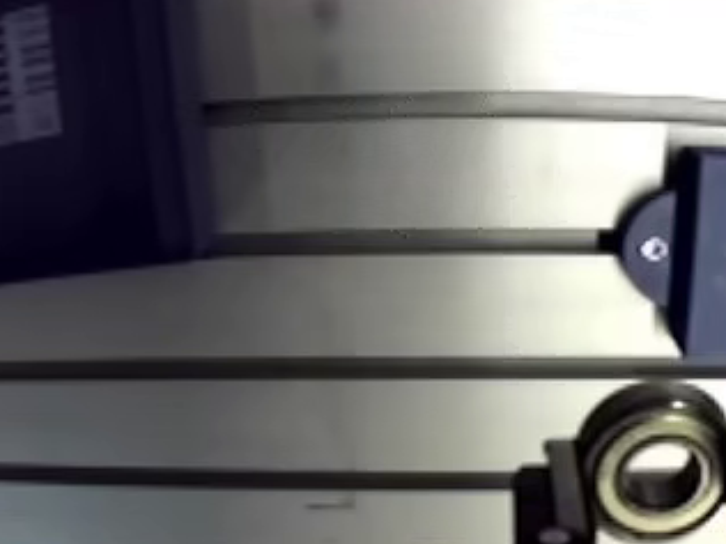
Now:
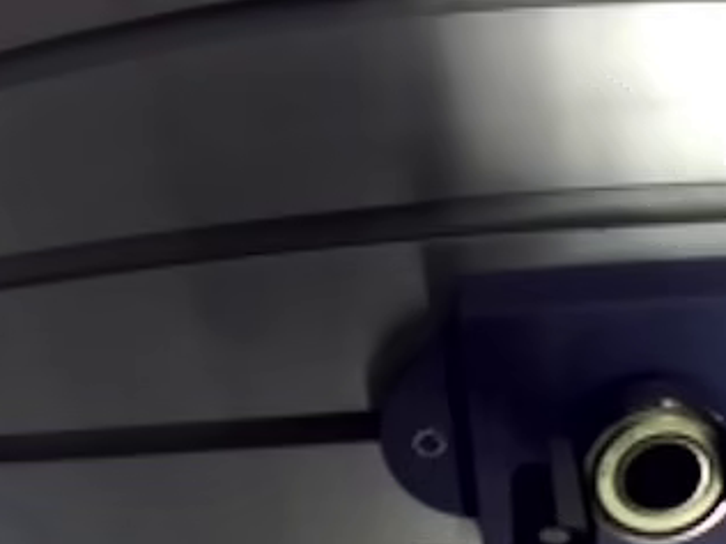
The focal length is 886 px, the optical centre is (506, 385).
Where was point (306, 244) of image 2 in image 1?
[589, 115]
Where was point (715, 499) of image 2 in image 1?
moved
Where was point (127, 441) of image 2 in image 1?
[423, 245]
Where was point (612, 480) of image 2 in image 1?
moved
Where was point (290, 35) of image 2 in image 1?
out of view
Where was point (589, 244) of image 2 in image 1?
out of view
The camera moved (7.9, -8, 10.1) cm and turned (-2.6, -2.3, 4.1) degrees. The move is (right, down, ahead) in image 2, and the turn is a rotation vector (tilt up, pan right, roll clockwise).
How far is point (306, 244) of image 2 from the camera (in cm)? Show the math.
Match in image 1: (589, 115)
Lens distortion: too large to triangulate
Depth: about 19.6 cm
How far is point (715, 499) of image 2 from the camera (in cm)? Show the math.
Match in image 1: it moved, so can't triangulate
Depth: about 18.1 cm
